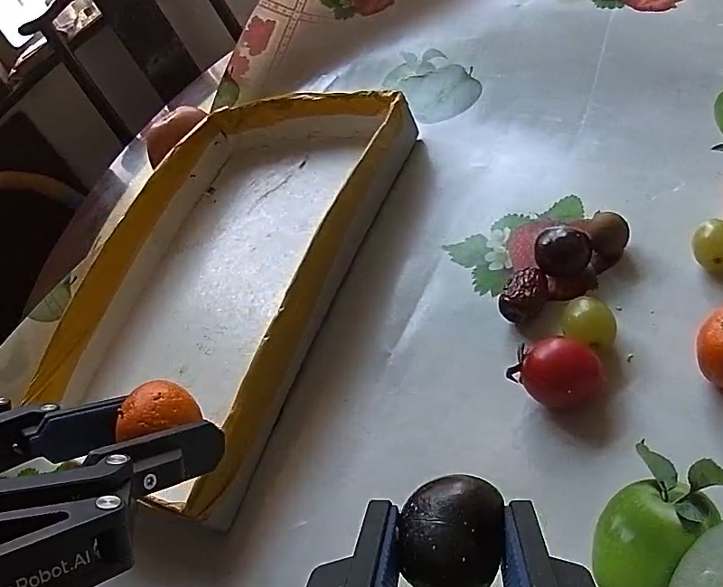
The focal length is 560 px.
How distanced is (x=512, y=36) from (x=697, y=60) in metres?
0.141

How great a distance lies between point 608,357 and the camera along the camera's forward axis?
0.225 m

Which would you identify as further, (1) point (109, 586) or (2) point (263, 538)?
(1) point (109, 586)

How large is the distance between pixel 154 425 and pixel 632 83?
0.340 m

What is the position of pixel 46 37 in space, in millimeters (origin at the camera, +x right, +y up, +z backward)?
(-746, 614, -1050)

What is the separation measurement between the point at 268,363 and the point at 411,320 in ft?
0.249

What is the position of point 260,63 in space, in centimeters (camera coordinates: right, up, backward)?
(-10.5, 22.9, -51.5)

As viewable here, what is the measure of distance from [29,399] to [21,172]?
3.788ft

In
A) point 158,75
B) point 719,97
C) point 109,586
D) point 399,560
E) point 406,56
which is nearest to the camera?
point 399,560

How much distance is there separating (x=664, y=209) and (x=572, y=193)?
0.175 ft

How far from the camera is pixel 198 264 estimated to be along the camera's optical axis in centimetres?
39.3

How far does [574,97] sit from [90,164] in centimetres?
129.2

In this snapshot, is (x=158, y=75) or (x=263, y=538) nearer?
(x=263, y=538)

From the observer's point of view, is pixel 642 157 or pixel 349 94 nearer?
pixel 642 157

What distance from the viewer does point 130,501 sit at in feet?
0.455

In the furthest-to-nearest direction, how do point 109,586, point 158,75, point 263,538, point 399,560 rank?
point 158,75, point 109,586, point 263,538, point 399,560

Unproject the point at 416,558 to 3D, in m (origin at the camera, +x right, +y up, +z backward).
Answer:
(0.010, -0.053, -0.102)

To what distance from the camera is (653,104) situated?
12.05 inches

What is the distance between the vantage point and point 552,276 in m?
0.255

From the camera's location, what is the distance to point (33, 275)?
1334 mm

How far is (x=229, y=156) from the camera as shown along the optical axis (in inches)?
18.26

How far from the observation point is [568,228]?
254mm

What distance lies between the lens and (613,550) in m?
0.170
